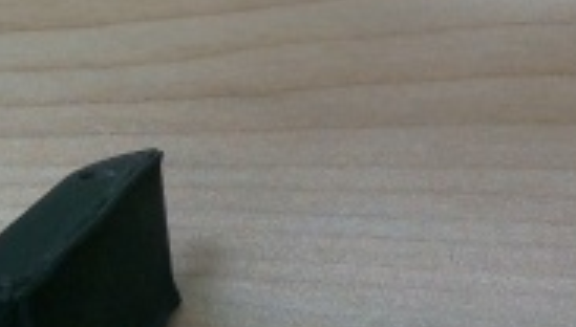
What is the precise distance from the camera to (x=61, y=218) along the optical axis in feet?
0.24

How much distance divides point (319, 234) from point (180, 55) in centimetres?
4.4

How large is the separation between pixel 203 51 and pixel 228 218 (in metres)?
0.03

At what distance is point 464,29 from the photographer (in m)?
0.12

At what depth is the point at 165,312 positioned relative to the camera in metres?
0.10

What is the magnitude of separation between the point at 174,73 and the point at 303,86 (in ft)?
0.08

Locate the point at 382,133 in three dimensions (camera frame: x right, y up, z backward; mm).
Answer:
(16, 5, -116)

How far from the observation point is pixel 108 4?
136mm

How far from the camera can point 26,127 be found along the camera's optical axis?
12.5 cm

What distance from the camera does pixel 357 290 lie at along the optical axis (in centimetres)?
10.4

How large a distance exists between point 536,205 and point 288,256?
0.04 metres

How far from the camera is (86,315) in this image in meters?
0.07

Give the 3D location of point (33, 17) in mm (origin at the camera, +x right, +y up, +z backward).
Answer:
(-47, 28, -136)

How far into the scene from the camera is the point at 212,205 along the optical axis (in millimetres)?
114

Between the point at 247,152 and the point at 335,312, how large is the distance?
0.103 ft

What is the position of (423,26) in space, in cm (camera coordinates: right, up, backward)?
(2.5, 2.6, -12.5)

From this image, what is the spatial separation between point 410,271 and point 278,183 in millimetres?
26

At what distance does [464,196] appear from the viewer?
0.357ft
